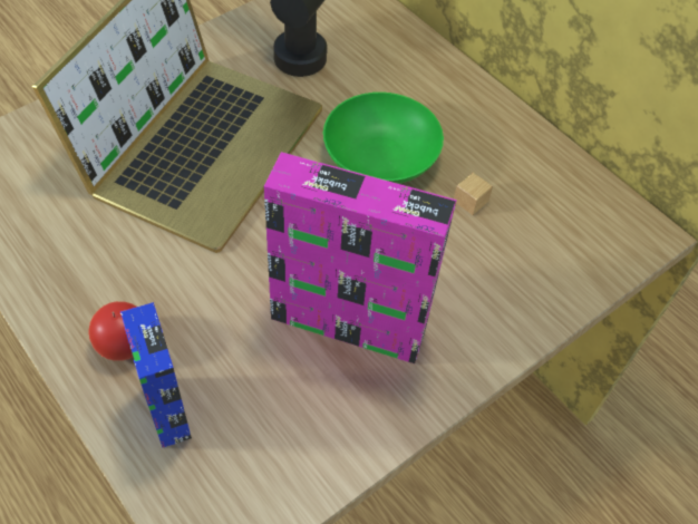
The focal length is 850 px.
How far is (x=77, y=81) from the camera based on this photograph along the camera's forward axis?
1.16 meters

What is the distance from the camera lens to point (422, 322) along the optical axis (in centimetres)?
104.4

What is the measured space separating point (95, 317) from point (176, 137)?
0.37 m

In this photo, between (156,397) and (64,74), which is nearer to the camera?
(156,397)

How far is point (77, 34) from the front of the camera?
95.04 inches

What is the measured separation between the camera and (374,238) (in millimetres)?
938

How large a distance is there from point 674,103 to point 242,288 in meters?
0.65

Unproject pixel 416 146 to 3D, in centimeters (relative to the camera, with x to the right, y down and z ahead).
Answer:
(10.6, -18.1, 134.0)

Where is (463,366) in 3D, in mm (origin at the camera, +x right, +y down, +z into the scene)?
(151, 138, 1133)

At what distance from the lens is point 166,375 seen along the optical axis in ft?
2.98

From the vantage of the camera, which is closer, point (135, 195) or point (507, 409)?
point (135, 195)

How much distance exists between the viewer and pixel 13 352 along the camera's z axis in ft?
5.98

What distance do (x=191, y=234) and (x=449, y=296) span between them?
0.38m

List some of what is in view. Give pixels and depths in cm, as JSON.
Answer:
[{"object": "bowl", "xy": [384, 136], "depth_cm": 135.6}, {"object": "box", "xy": [156, 374], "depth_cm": 89.8}, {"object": "cube", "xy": [473, 193], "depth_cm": 125.3}]

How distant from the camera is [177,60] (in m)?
1.35

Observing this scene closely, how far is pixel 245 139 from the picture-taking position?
4.358 feet

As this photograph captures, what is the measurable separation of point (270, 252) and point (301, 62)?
1.618ft

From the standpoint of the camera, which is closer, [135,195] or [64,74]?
[64,74]
